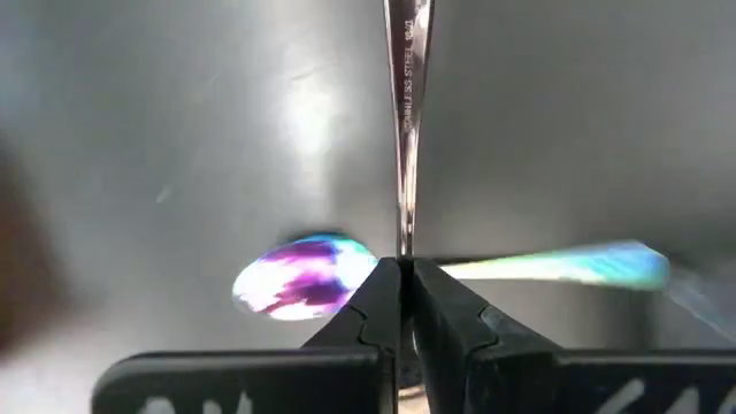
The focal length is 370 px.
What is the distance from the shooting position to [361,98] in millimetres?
175

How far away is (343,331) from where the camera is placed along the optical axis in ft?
0.209

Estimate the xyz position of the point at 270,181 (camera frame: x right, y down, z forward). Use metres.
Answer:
(-0.051, -0.015, 0.189)

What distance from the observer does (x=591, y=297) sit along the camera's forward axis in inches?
6.97

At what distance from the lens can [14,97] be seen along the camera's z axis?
0.196 meters

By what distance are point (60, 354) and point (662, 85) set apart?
13.97 inches

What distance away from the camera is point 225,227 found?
198 mm

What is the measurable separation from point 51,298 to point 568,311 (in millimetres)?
291

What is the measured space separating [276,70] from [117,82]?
0.085 meters

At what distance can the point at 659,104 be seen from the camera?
6.24 inches

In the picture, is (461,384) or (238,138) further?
(238,138)

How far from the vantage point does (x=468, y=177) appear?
0.574ft

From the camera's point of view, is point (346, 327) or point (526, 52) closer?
point (346, 327)

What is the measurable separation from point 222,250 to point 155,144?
0.065 meters

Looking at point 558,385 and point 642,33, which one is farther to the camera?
point 642,33

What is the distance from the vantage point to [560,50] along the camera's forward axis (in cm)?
16.0

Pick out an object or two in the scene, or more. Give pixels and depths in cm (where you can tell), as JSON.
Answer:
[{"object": "iridescent spoon", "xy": [305, 274], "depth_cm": 17.4}, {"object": "slim utensil", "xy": [408, 138]}]

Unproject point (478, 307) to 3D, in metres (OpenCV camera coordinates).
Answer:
(0.021, 0.019, 0.073)
